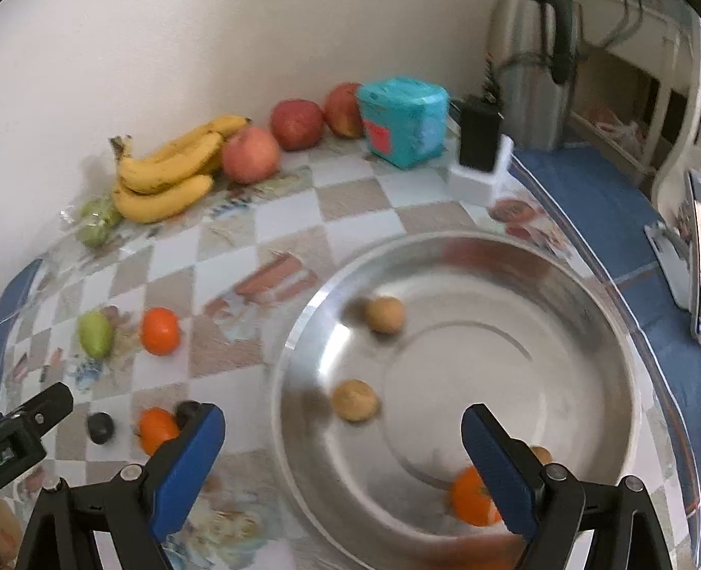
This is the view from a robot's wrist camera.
1. What margin of depth does point 252,253 have over the steel bowl at 598,328? Answer in cm. No need to be exact. Format: JSON
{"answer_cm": 12}
2. Need the closer of point 357,363 and point 487,473 to the camera. Format: JSON
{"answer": "point 487,473"}
3. What's the camera's distance to point 254,58? Answer in cm. No need to be exact. Format: JSON
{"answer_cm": 35}
4. For the log: distance between the steel bowl at 598,328 and point 252,253? Answer in cm. No need to be exact. Format: JSON
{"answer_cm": 29}
5. Which is nearest the camera out of point 133,264 and point 402,317? Format: JSON
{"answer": "point 402,317"}
6. Give me the direct distance from point 133,264 to point 487,473. Answer in cm. No need to be exact. Format: JSON
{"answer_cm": 39}
7. Now find how far point 535,237 is from point 402,317. Answer in cm. No need to be exact. Format: JSON
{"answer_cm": 16}
